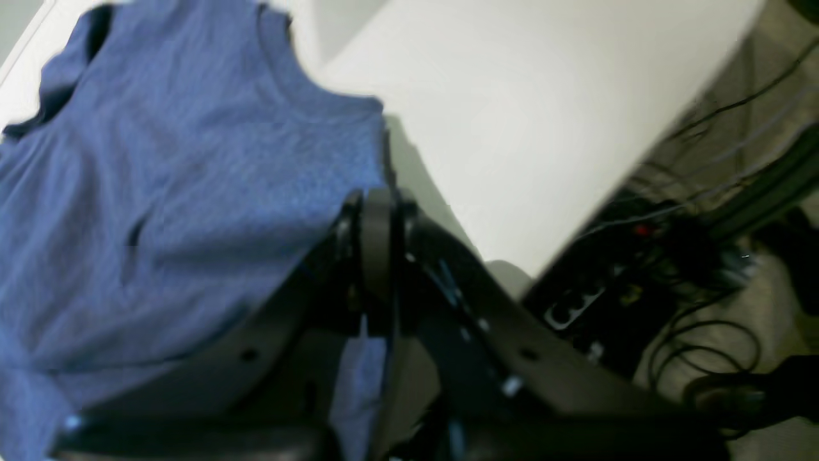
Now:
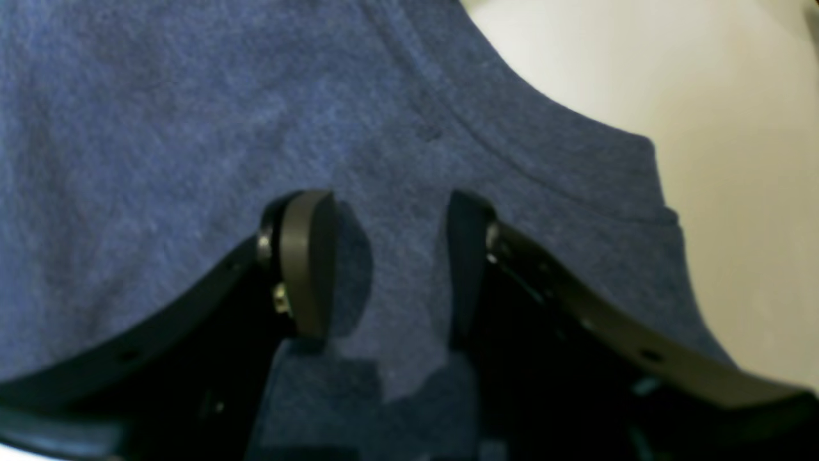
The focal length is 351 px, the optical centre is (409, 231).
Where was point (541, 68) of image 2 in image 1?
[382, 89]
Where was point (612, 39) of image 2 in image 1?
[416, 62]
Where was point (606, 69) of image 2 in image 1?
[415, 77]
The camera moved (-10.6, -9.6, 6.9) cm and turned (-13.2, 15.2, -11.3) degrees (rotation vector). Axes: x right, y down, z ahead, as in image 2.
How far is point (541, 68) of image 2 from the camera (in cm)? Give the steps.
Match in image 1: (382, 89)
Lens distortion: small
With the camera's turn undone = (382, 89) rotated by (13.2, -15.2, 11.3) degrees = (317, -41)
Parallax in x = 317 − 541 = -224 px
Pixels from centre = 317 − 409 = -92 px
Depth = (focal length × move right − pixels from centre × move ahead) ÷ parallax = (351 × (-10.6) − (-92) × 6.9) ÷ (-224) = (-3720.6 − (-634.8)) ÷ (-224) = -3085.8 ÷ (-224) = 13.8 cm
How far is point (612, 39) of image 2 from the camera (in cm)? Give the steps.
Match in image 1: (416, 62)
Lens distortion: small
With the camera's turn undone = (416, 62) rotated by (13.2, -15.2, 11.3) degrees = (364, -61)
Parallax in x = 364 − 612 = -248 px
Pixels from centre = 364 − 409 = -45 px
Depth = (focal length × move right − pixels from centre × move ahead) ÷ parallax = (351 × (-10.6) − (-45) × 6.9) ÷ (-248) = (-3720.6 − (-310.5)) ÷ (-248) = -3410.1 ÷ (-248) = 13.8 cm
